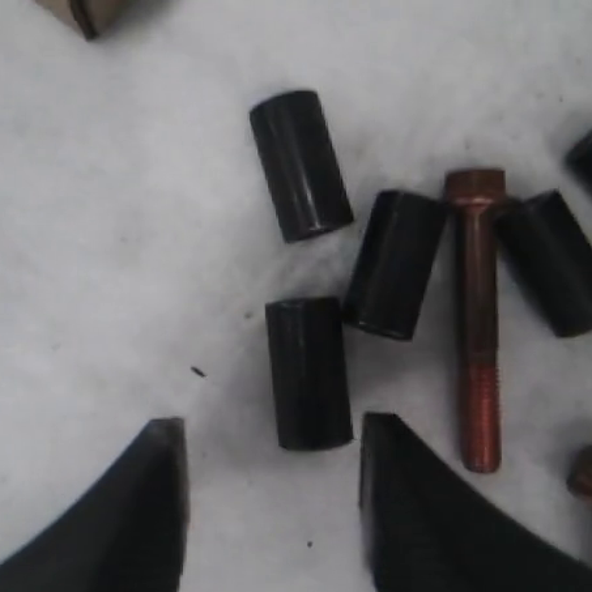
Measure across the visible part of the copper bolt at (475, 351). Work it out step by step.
True size ≈ 7.9 cm
Opposite edges: (475, 169), (475, 471)
Size in pixels = 471 − 169 = 302 px
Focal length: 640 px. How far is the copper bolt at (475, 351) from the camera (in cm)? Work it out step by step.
Distance = focal length × true size ÷ size in pixels = 640 × 7.9 ÷ 302 = 16.7 cm
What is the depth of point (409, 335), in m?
0.164
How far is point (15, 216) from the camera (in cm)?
17.0
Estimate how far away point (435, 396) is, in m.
0.178
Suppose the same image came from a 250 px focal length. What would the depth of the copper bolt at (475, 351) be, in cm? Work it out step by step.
Distance = focal length × true size ÷ size in pixels = 250 × 7.9 ÷ 302 = 6.5 cm
